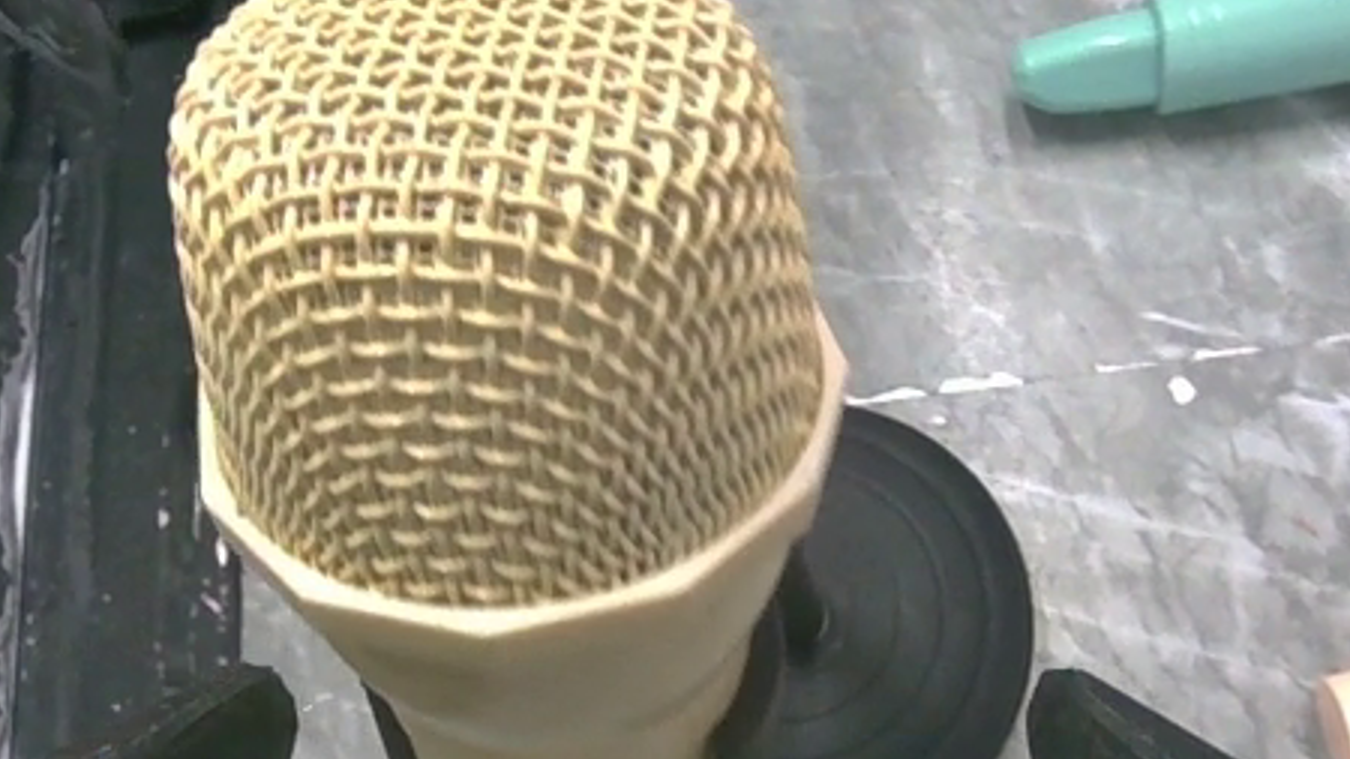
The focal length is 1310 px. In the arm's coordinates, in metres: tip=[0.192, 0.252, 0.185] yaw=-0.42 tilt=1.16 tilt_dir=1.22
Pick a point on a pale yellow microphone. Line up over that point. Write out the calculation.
Pale yellow microphone: pixel (517, 397)
Going straight down, the gripper lands at: (648, 700)
Error right in the picture ≈ 0.007 m, after correcting for the viewing angle (in raw pixels, the point is left of the landing spot)
Error up in the picture ≈ 0.006 m
Picture right, in the arm's axes = (cos(yaw), sin(yaw)) = (cos(-0.42), sin(-0.42)) = (0.913, -0.408)
Picture up, in the arm's axes = (-sin(yaw), cos(yaw)) = (0.408, 0.913)
Move = error right × picture right + error up × picture up = 0.007 × (0.913, -0.408) + 0.006 × (0.408, 0.913) = (0.009, 0.003) m
New position = tip + move = (0.192, 0.252) + (0.009, 0.003) = (0.201, 0.255) m
Distance to move = √(0.009² + 0.003²) = 0.009 m
Lined up before moving (within 0.02 m)? 0.009 < 0.02, so yes
